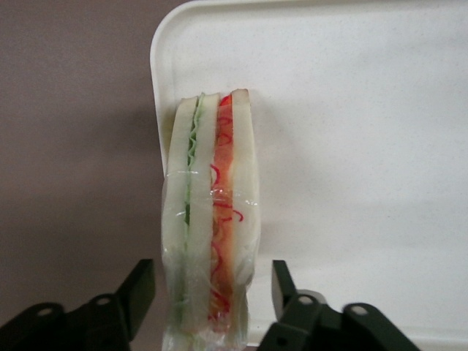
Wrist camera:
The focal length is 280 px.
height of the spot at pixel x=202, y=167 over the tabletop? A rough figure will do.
Its height is 2 in.
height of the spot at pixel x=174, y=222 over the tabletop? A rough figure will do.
It's 3 in up.
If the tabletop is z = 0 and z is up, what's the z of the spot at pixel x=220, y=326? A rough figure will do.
It's 4 in up.
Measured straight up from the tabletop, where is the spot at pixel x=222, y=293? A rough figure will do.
Its height is 4 in.
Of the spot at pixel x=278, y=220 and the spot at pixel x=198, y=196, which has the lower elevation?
The spot at pixel x=278, y=220 is lower.
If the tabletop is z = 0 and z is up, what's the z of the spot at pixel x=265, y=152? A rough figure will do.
It's 0 in up.
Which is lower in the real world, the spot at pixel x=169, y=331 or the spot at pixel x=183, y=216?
The spot at pixel x=183, y=216 is lower.
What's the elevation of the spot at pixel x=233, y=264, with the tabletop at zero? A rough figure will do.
It's 3 in up.
